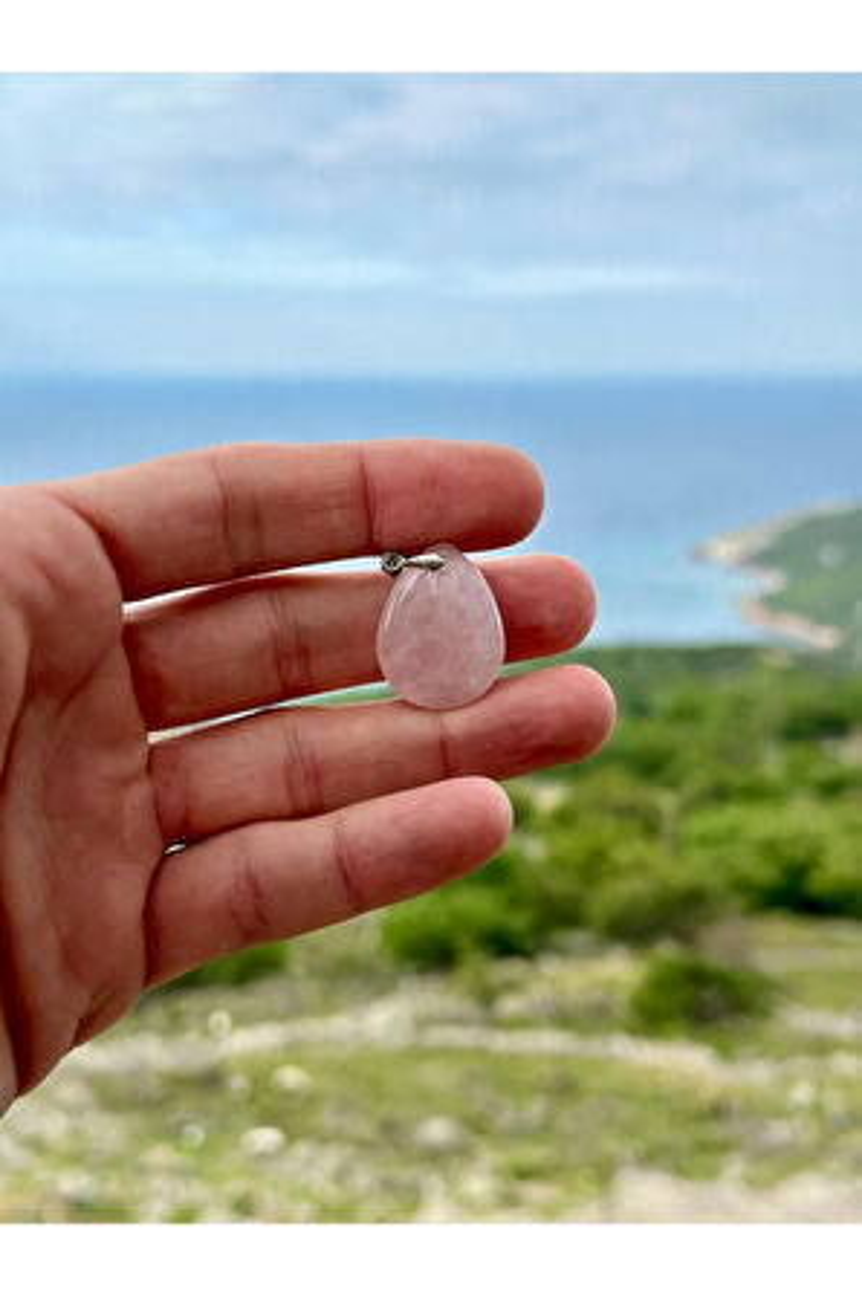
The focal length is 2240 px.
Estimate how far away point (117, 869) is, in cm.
33.1
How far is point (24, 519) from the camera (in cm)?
32.0
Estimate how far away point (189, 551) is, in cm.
33.3
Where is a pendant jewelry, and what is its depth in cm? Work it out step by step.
Position in the image: (438, 629)
Endpoints: (432, 545), (449, 707)
Span in the image = sqrt((449 - 432)^2 + (707 - 545)^2) = 163 px
True span: about 2.5 cm
Distance from the camera = focal length * true span / span in the image = 2240 * 2.5 / 163 = 34.4 cm
